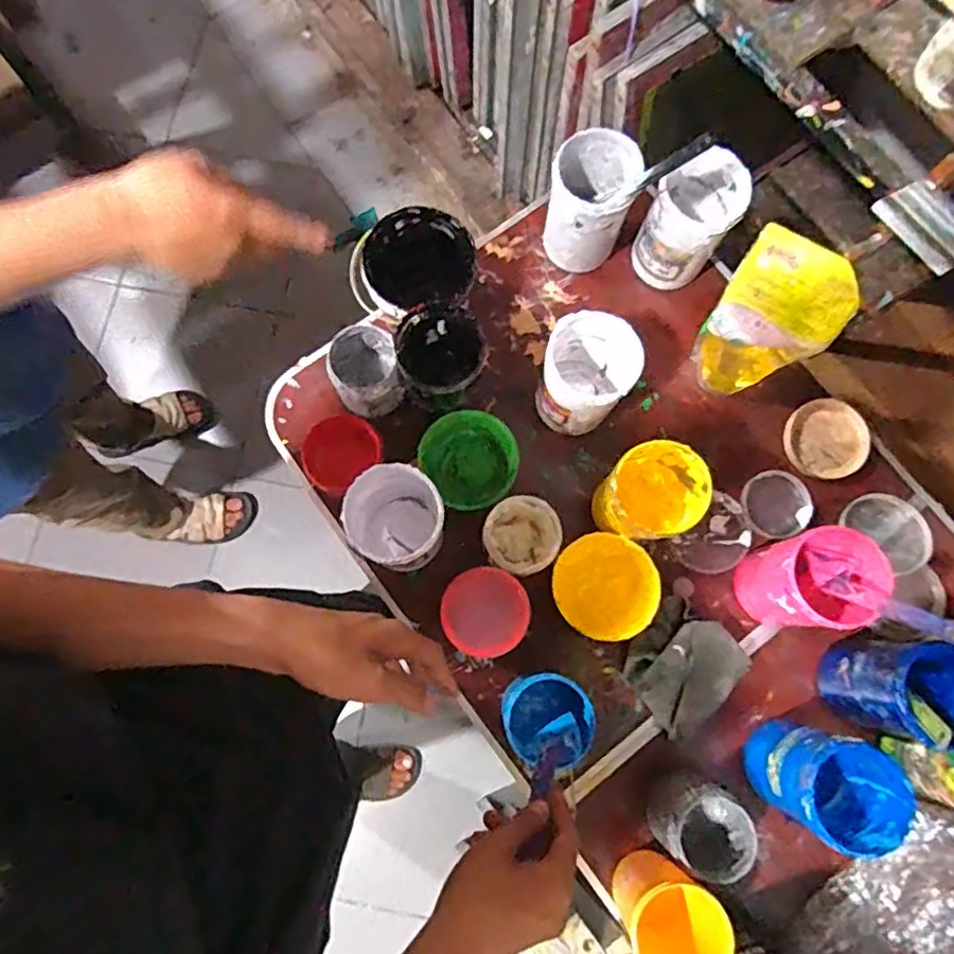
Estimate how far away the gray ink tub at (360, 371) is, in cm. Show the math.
Opposite edges: (351, 325), (376, 418)
True span ~ 11.2 cm
Span in the image = sqrt((376 - 351)**2 + (418 - 325)**2) = 96 px
Focal length ~ 650 px
Depth = focal length * true span / span in the image = 650 * 11.2 / 96 = 75.8 cm
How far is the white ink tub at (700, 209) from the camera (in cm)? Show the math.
Opposite edges: (736, 153), (637, 276)
True span ~ 18.3 cm
Span in the image = sqrt((736 - 637)**2 + (276 - 153)**2) = 158 px
Depth = focal length * true span / span in the image = 650 * 18.3 / 158 = 75.3 cm
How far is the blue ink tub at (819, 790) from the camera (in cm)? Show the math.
Opposite edges: (755, 729), (906, 836)
True span ~ 18.2 cm
Span in the image = sqrt((906 - 755)**2 + (836 - 729)**2) = 185 px
Depth = focal length * true span / span in the image = 650 * 18.2 / 185 = 63.9 cm
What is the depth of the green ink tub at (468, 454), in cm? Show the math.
Opposite edges: (416, 460), (520, 460)
True span ~ 12.1 cm
Span in the image = 520 - 416 = 104 px
Depth = focal length * true span / span in the image = 650 * 12.1 / 104 = 75.6 cm
